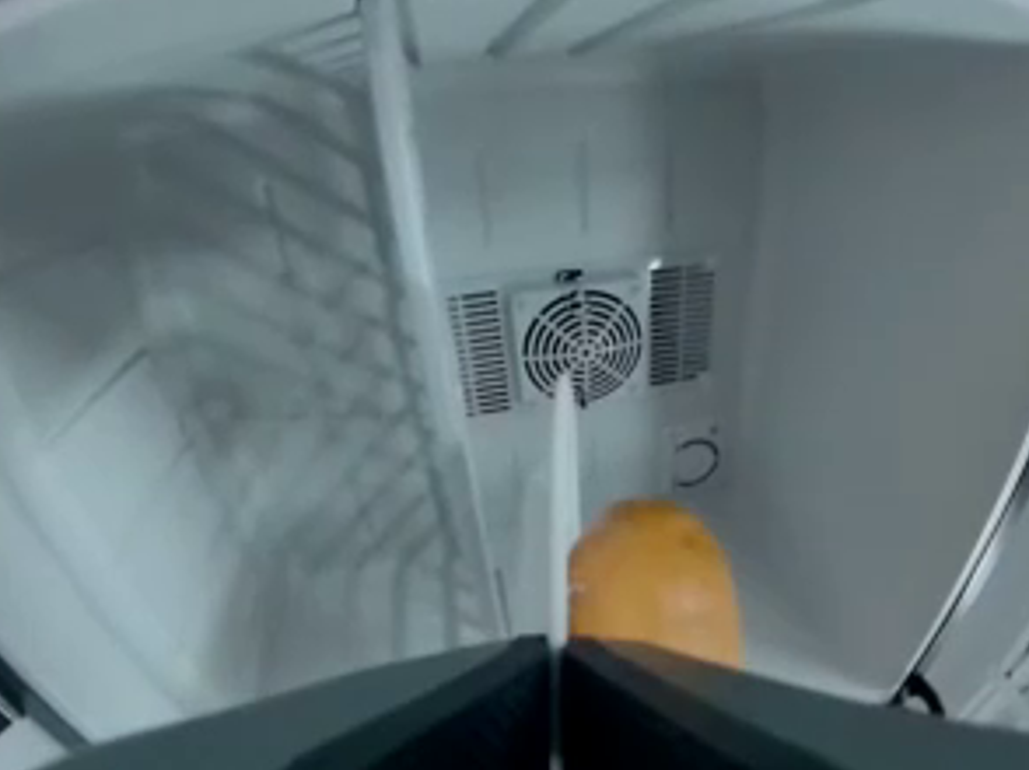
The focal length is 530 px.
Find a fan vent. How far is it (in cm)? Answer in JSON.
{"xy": [684, 292], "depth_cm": 34.2}
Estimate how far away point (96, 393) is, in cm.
19.7
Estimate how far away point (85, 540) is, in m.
0.17
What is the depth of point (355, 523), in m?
0.37
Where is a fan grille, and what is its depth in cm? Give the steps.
Location: (582, 334)
Opposite edges: (526, 348), (642, 348)
Size in pixels = 642 - 526 = 116 px
Physical size ≈ 7.6 cm
Depth = focal length · physical size / size in pixels = 530 · 7.6 / 116 = 34.7 cm
